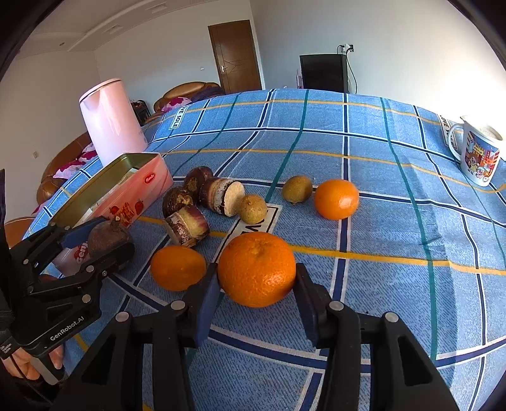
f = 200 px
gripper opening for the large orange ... 4.3 centimetres
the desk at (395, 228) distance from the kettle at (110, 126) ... 52.4 centimetres
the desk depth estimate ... 13.8 centimetres
